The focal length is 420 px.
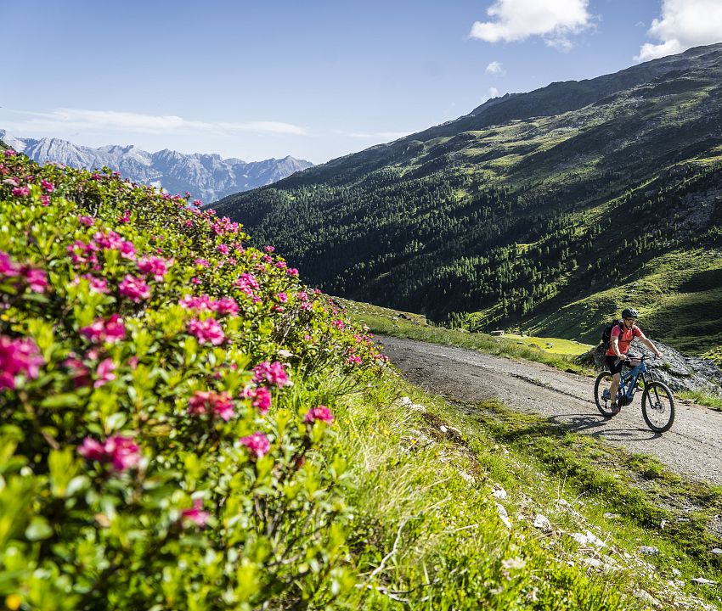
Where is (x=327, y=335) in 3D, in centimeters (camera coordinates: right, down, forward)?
(-53, 48, 655)

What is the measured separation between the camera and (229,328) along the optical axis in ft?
9.93

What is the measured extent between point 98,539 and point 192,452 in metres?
0.55

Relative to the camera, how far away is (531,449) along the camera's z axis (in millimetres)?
9664

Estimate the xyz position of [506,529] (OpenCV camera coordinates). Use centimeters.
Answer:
(158, 243, 452)

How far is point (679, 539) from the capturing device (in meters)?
6.52

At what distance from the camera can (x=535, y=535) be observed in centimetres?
514

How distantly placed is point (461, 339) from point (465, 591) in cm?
2996

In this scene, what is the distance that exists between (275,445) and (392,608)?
5.42 feet

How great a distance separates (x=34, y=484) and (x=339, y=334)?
5531mm

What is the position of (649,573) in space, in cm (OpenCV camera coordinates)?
(374, 348, 539)

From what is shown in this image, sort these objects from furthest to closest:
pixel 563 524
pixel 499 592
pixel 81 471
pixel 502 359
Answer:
1. pixel 502 359
2. pixel 563 524
3. pixel 499 592
4. pixel 81 471

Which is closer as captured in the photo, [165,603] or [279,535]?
[165,603]

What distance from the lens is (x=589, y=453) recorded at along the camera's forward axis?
9.38m

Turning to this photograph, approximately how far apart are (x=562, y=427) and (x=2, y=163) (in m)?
13.2

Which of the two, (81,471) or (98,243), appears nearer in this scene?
(81,471)

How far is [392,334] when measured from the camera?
3478 centimetres

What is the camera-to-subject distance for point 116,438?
1.62 meters

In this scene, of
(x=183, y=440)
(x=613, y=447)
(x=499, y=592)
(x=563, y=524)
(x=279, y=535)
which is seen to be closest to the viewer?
(x=183, y=440)

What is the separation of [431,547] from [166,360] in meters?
2.76

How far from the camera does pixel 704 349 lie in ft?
177

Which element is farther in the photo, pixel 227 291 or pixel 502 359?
pixel 502 359

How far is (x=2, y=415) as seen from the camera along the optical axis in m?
1.79
